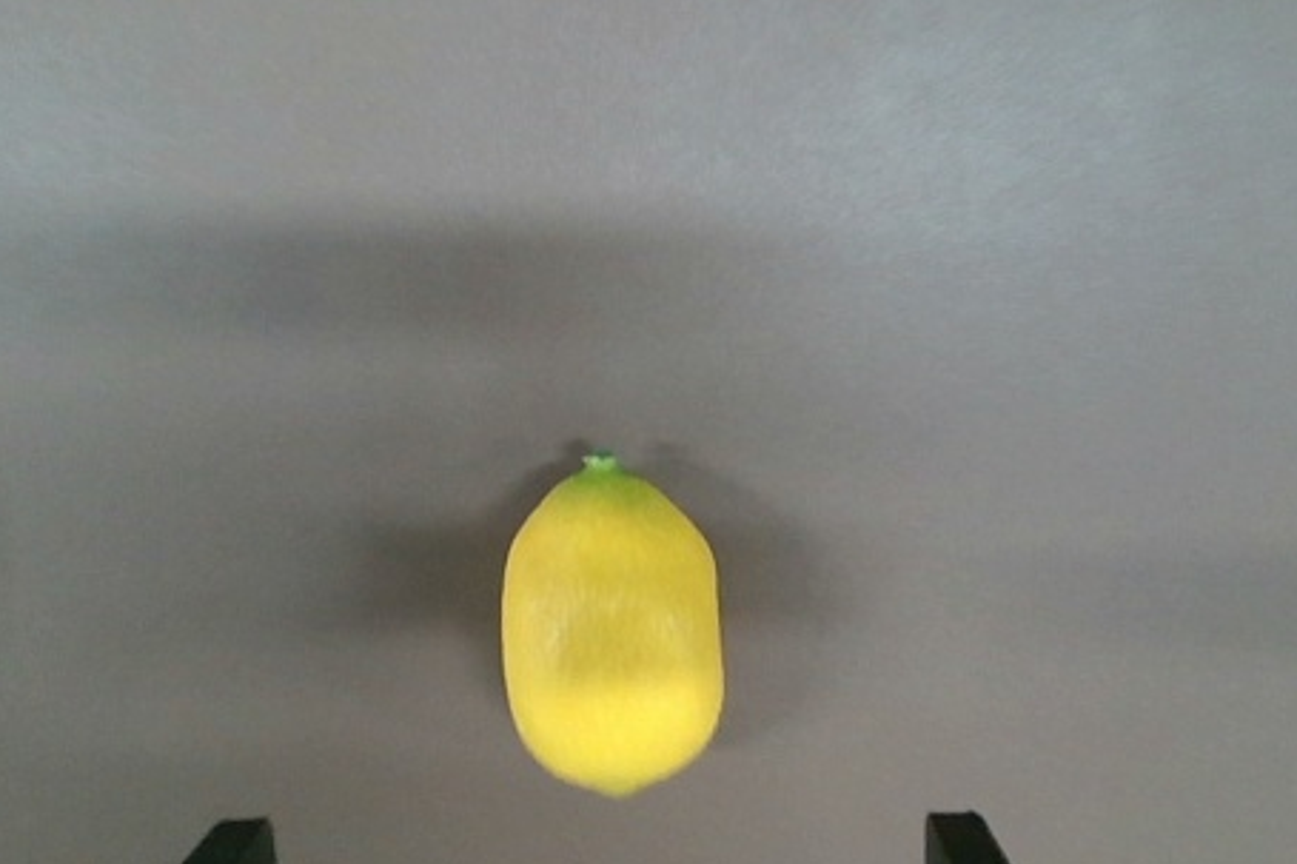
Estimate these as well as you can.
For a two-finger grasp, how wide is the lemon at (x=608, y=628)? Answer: 5.8 cm.
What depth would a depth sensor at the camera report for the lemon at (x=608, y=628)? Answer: 27.6 cm.
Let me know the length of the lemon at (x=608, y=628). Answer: 9.3 cm.
